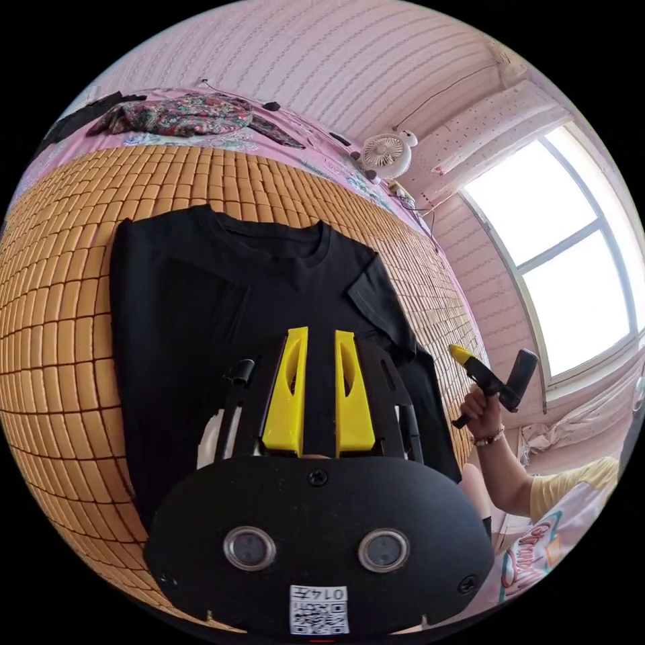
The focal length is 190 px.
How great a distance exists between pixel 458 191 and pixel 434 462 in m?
2.014

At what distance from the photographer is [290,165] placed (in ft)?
1.184

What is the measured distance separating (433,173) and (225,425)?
208.4cm

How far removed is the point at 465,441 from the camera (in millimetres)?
390

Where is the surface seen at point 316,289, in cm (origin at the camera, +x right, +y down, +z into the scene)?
(-1.2, -5.5, 25.9)

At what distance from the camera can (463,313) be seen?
78.7 centimetres

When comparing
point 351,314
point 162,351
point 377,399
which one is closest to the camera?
point 377,399

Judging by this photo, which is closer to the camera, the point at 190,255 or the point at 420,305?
the point at 190,255

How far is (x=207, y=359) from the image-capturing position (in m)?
0.149

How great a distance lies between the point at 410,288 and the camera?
0.456m

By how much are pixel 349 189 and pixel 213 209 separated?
468 mm

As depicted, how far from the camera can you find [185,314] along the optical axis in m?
0.148

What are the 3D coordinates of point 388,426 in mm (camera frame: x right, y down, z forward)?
(25, 38, 65)

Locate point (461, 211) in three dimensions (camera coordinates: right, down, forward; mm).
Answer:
(1215, -1043, 1219)

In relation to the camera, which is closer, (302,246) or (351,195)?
(302,246)

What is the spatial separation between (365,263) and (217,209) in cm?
27.4

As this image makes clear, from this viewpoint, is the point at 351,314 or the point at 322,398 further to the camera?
the point at 351,314

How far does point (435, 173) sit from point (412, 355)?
1.865 meters

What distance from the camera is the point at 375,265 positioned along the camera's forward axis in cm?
35.8

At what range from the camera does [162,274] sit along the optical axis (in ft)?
0.466

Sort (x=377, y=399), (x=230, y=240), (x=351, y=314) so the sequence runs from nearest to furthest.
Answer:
1. (x=377, y=399)
2. (x=230, y=240)
3. (x=351, y=314)

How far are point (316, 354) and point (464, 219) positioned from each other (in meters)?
1.881

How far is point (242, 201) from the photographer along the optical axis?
233 millimetres
